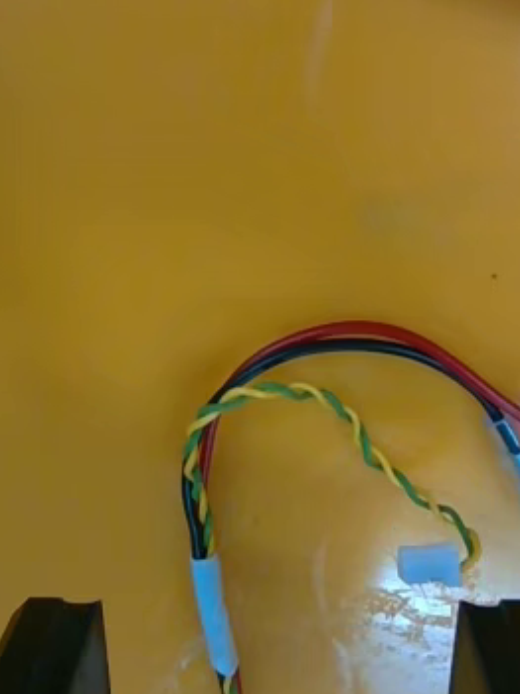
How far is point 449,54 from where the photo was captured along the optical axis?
0.105m

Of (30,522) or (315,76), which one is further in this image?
(30,522)

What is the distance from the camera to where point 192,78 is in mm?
108

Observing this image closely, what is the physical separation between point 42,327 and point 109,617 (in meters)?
0.057

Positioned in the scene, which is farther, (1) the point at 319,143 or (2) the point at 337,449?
(2) the point at 337,449

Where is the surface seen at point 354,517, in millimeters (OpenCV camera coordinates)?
(16, 28, 136)

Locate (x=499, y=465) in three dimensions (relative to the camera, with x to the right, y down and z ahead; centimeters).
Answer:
(3.9, 1.9, 13.0)

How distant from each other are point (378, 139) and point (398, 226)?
1.3 centimetres

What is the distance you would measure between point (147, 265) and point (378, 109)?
4.2 cm

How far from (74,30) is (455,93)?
5.5cm

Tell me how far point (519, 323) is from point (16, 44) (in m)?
0.085

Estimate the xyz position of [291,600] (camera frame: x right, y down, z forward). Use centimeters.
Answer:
(0.6, 4.4, 14.4)

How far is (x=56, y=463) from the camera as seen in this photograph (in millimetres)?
136

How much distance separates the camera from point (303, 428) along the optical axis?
130 mm

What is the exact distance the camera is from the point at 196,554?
13.7 centimetres

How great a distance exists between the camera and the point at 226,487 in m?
0.135

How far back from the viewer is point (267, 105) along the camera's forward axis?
0.109 meters

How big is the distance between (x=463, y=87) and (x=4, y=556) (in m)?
0.111

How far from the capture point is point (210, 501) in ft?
0.448

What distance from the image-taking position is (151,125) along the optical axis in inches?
4.37

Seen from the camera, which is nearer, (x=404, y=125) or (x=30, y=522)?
(x=404, y=125)
